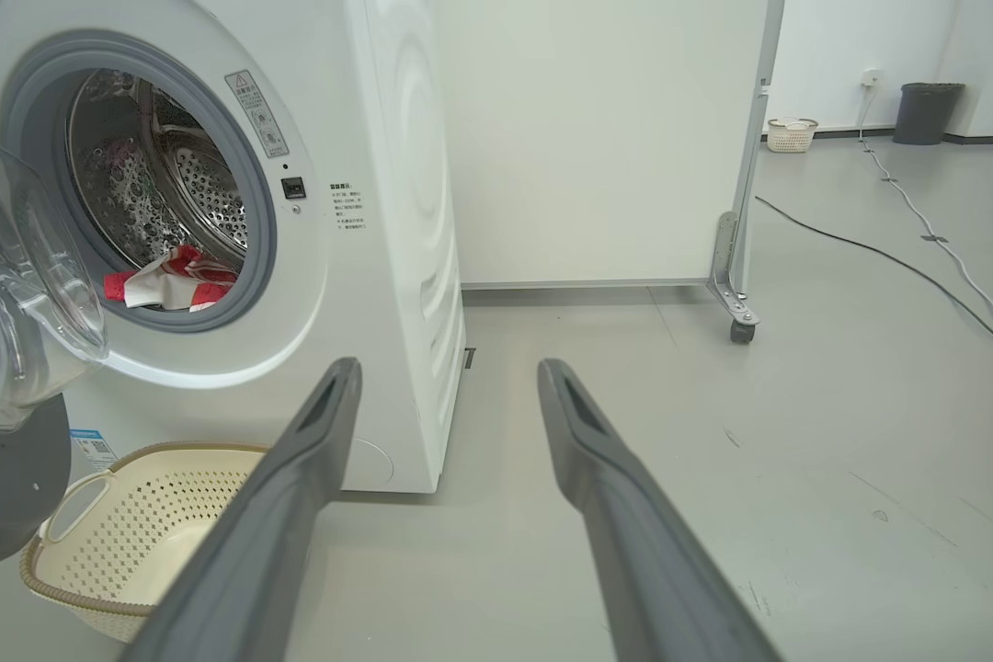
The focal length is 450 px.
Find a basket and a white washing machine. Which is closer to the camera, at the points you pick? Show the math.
Basket: pixel (102, 566), depth ≈ 55.1 cm
White washing machine: pixel (286, 176), depth ≈ 43.6 cm
Compare the depths: 43.6 < 55.1
Closer: white washing machine
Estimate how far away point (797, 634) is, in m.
0.44
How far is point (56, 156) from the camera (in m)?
0.52
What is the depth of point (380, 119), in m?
0.40
